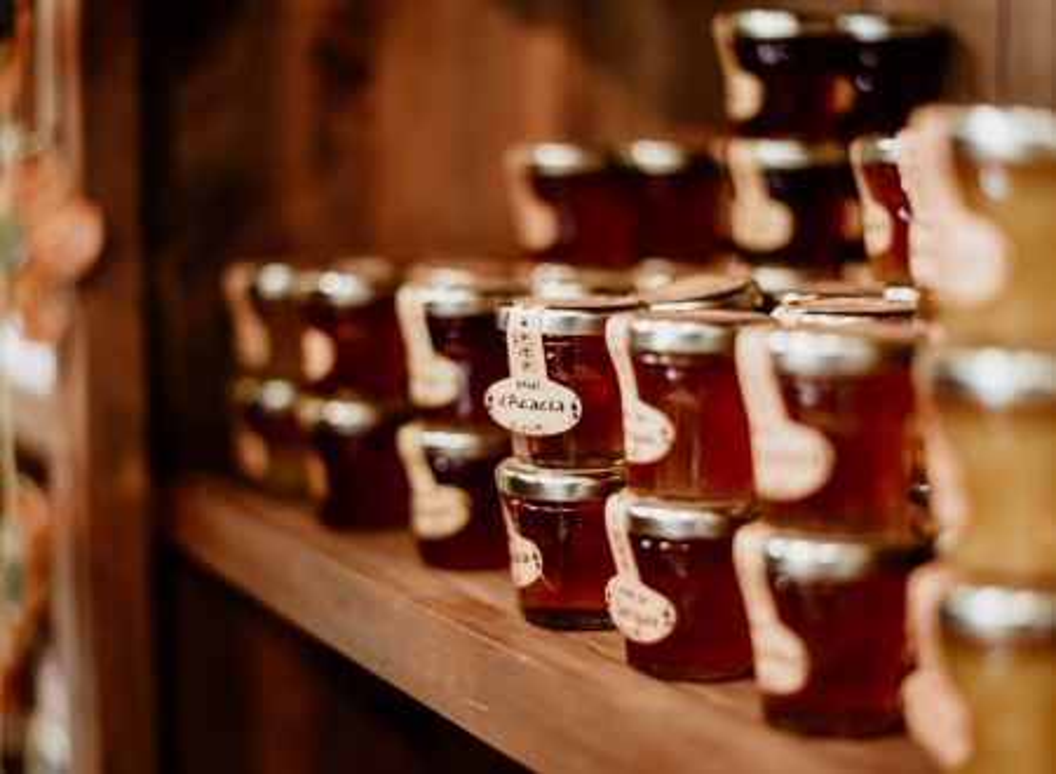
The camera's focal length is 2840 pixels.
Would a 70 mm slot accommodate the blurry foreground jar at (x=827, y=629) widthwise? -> Yes.
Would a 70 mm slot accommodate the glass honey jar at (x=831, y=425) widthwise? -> Yes.
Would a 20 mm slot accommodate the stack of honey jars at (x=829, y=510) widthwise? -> No.
